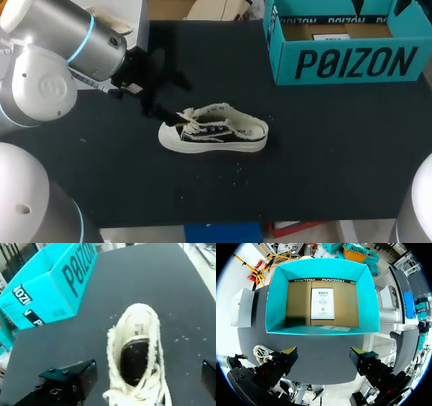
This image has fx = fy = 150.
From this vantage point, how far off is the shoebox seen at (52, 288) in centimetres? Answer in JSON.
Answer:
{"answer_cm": 35.0}
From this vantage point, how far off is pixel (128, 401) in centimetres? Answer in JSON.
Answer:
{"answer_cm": 16.6}
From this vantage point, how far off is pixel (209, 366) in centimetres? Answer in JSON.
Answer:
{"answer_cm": 8.0}
